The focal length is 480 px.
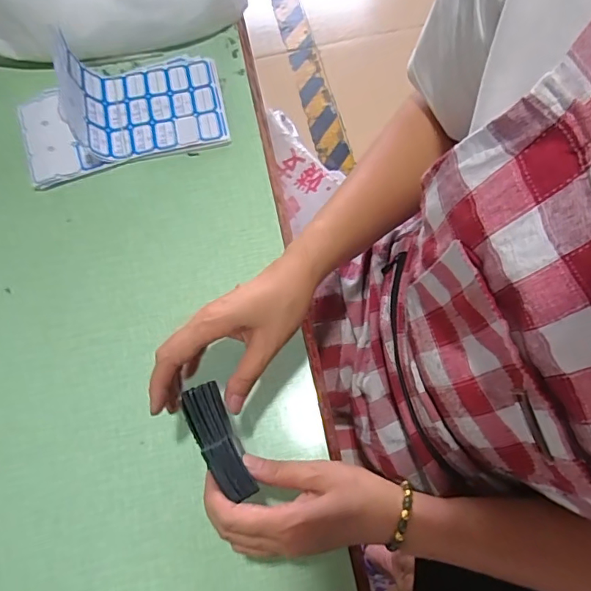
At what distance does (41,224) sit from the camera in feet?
1.723

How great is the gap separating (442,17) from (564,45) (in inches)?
5.95

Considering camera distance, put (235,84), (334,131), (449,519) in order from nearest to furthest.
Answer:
(449,519) < (235,84) < (334,131)

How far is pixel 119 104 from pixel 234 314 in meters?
0.347

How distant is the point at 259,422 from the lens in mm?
433

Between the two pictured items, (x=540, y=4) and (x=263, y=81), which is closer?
(x=540, y=4)

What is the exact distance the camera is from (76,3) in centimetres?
55.8

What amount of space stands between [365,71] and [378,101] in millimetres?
169

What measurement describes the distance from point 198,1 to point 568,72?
503 millimetres

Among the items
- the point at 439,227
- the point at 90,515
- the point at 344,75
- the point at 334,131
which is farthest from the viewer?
the point at 344,75

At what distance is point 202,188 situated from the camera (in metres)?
0.532

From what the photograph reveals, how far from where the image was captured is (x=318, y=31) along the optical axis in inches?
64.99

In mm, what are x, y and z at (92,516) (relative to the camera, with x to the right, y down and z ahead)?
(-171, 189, 412)

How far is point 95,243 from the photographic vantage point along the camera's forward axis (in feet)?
1.680

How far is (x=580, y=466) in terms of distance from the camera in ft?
0.750

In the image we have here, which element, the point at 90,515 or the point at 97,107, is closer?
the point at 90,515

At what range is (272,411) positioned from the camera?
0.438m

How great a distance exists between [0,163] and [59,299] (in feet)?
0.652

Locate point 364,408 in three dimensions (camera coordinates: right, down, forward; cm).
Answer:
(7.3, 12.0, 49.0)

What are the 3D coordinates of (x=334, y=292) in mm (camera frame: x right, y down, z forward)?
(44, -2, 508)

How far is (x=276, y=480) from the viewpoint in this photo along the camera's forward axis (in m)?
0.344

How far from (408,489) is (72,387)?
1.038 ft

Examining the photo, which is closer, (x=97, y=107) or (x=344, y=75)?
(x=97, y=107)
